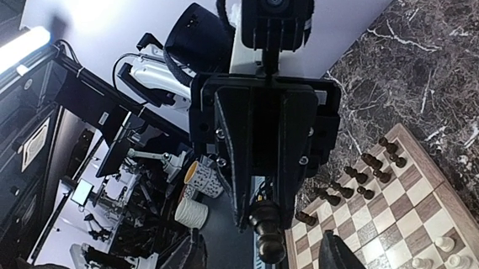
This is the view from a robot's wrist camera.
side offset from the jaws to the dark pawn at pixel [347, 192]: 0.131 metres to the right
the board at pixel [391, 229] distance (gripper tips): 0.305 metres
forward gap from fingertips along the approach axis to the dark pawn at pixel [347, 192]: 0.258 metres
